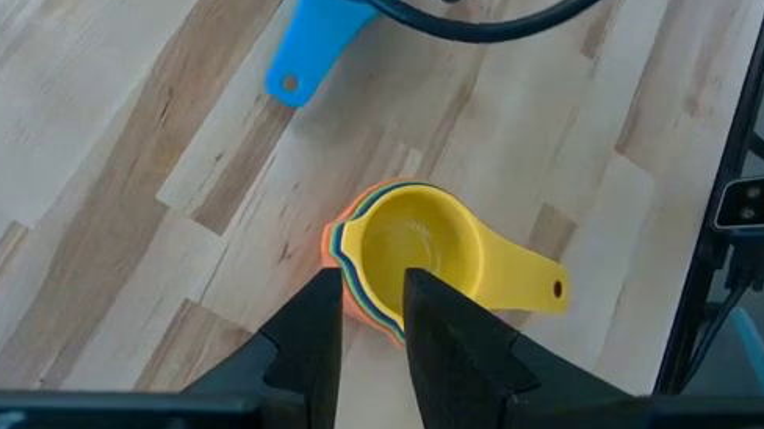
**Camera-to-large yellow cup range, in cm? Round it.**
Roughly 28 cm

**In order to align with the large yellow cup, should the arm translate left or right?**
Right

